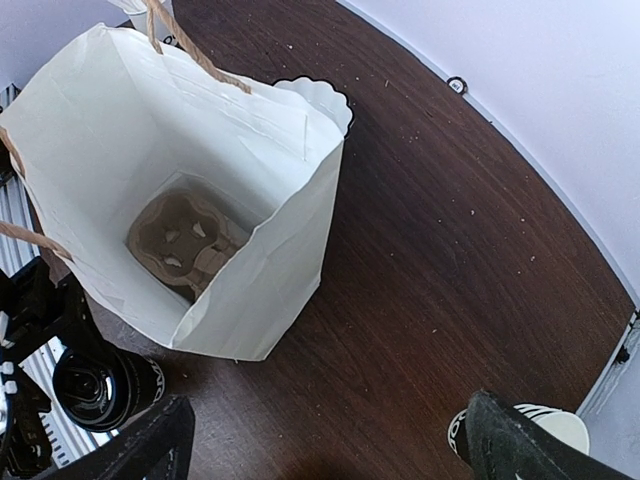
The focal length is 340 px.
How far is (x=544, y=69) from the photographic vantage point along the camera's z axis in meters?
0.39

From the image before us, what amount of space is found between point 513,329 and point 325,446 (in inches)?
10.81

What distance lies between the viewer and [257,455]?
1.048ft

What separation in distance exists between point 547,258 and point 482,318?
14.8cm

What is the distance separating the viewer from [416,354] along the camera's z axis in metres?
0.37

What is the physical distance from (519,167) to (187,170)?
48.1cm

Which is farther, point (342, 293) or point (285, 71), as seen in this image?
point (285, 71)

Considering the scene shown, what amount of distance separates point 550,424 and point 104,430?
376 millimetres

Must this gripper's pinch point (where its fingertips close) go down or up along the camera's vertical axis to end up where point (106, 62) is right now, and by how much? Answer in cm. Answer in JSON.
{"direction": "up", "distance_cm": 18.9}

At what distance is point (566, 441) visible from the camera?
0.647ft

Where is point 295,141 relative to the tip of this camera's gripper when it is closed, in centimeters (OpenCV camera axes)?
(-1.8, -10.8, 9.1)

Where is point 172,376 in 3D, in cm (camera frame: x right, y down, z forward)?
(-17.6, 16.1, 34.4)

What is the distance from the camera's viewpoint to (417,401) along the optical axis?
35.0 cm

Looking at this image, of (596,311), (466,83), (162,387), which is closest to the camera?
(162,387)

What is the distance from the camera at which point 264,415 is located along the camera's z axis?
33.7 centimetres

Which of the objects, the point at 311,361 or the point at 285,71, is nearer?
the point at 311,361

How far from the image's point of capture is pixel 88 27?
54.5cm

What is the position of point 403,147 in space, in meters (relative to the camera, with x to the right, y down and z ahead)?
(0.113, -0.129, 0.467)

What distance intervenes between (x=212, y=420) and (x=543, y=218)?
20.81 inches

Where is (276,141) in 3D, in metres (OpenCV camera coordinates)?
(-0.029, -0.057, 0.197)

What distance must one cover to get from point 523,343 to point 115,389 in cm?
46.0

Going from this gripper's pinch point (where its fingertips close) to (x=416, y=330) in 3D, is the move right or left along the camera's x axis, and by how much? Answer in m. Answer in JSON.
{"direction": "right", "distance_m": 0.106}

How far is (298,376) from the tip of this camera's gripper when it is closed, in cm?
28.3

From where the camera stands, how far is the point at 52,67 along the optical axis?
0.17 meters

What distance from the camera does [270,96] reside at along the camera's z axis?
160 mm

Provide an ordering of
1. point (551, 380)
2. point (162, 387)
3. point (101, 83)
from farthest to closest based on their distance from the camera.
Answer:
point (551, 380) > point (162, 387) > point (101, 83)

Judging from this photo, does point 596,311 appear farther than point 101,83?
Yes
